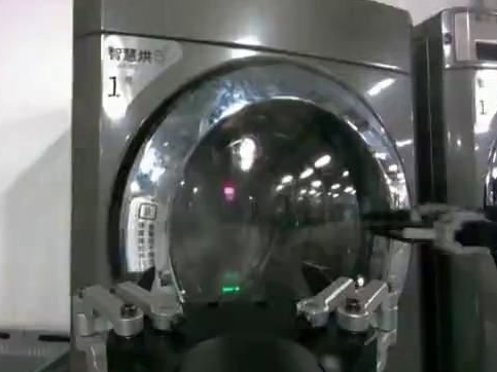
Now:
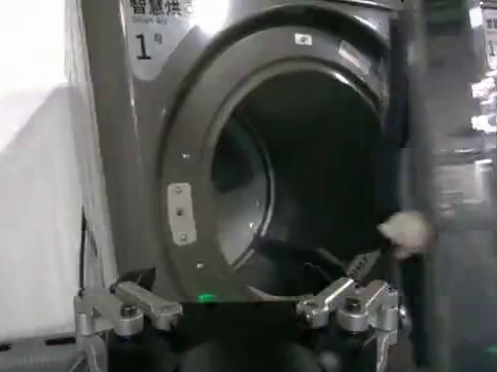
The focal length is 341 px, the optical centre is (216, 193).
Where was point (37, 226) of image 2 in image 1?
[52, 231]
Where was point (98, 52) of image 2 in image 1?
[79, 88]
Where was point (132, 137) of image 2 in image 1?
[95, 159]
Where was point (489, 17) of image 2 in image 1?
[482, 78]
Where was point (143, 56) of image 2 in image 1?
[113, 93]
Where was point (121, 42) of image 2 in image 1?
[97, 81]
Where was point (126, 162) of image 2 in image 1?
[88, 180]
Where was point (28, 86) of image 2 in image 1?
[63, 108]
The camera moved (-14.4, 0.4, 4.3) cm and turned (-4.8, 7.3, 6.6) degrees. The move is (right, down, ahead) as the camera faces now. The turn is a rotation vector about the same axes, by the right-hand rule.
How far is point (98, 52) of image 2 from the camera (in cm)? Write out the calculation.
Same point in image 1: (79, 88)
Lens distortion: small
Without the rotation = (79, 88) rotated by (4.8, -7.3, -6.6) degrees = (6, 69)
Shift in x = 6 - 98 = -92 px
Pixels from centre = 6 - 216 = -210 px
Depth = (focal length × move right - pixels from centre × move ahead) / shift = (341 × (-14.4) - (-210) × 4.3) / (-92) = (-4910.4 - (-903)) / (-92) = -4007.4 / (-92) = 43.6 cm
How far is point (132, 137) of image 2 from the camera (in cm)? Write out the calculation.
Same point in image 1: (95, 159)
Lens distortion: small
Without the rotation = (95, 159) rotated by (4.8, -7.3, -6.6) degrees = (37, 145)
Shift in x = 37 - 132 = -95 px
Pixels from centre = 37 - 216 = -179 px
Depth = (focal length × move right - pixels from centre × move ahead) / shift = (341 × (-14.4) - (-179) × 4.3) / (-95) = (-4910.4 - (-769.7)) / (-95) = -4140.7 / (-95) = 43.6 cm
